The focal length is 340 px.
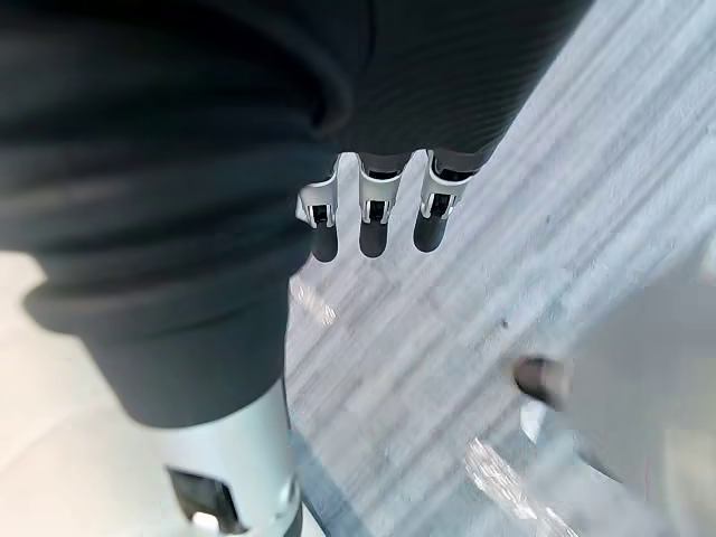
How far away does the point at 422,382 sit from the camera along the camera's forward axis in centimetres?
57.0

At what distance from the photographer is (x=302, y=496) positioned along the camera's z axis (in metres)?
0.617

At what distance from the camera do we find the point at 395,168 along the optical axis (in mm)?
130

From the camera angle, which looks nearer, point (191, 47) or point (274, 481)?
point (191, 47)

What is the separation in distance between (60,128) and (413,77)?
5.3 cm

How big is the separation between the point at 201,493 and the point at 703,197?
68.0 centimetres

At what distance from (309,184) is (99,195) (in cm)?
3.1

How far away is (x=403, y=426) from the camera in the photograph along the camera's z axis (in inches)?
22.39

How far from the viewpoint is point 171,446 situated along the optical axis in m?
0.068

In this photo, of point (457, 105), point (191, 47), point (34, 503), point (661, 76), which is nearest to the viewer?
point (191, 47)

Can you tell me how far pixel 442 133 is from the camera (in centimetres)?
8.0

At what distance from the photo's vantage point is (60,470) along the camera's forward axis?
0.396m

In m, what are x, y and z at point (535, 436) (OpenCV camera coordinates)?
(0.274, 0.228, 0.496)

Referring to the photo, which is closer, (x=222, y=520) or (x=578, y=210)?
(x=222, y=520)

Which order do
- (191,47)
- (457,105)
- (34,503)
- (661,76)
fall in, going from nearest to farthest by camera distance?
(191,47)
(457,105)
(34,503)
(661,76)

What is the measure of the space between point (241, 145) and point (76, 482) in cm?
53.2

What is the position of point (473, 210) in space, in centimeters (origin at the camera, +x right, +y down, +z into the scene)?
(21.7, -12.5, 58.8)

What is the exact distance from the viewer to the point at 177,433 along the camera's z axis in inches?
2.60

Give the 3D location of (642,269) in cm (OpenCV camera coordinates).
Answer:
(42.1, -1.9, 48.1)

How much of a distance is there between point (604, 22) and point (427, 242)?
681 mm

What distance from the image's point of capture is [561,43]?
0.063 meters

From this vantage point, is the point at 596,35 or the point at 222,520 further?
the point at 596,35

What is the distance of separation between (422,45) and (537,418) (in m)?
0.572
